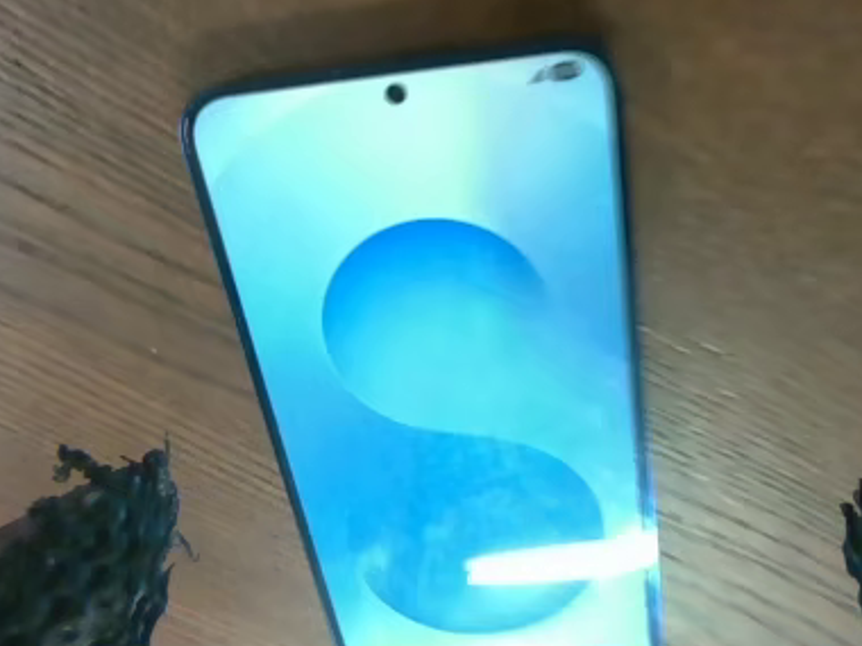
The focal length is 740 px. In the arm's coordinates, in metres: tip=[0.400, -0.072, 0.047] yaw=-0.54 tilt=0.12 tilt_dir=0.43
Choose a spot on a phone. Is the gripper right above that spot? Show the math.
Phone: at (407, 184)
Going straight down, the gripper lands at: (504, 332)
Error right in the image ≈ -0.018 m
Error up in the image ≈ 0.030 m
Image right, in the arm's axes = (cos(yaw), sin(yaw)) = (cos(-0.54), sin(-0.54)) = (0.858, -0.514)
Image up, in the arm's axes = (-sin(yaw), cos(yaw)) = (0.514, 0.858)
Move = error right × image right + error up × image up = -0.018 × (0.858, -0.514) + 0.030 × (0.514, 0.858) = (0.000, 0.035) m
Goal = tip + move = (0.400, -0.072) + (0.000, 0.035) = (0.400, -0.037) m
Length of the move = √(0.000² + 0.035²) = 0.035 m
Lined up (within 0.02 m)? 0.035 ≥ 0.02, so no
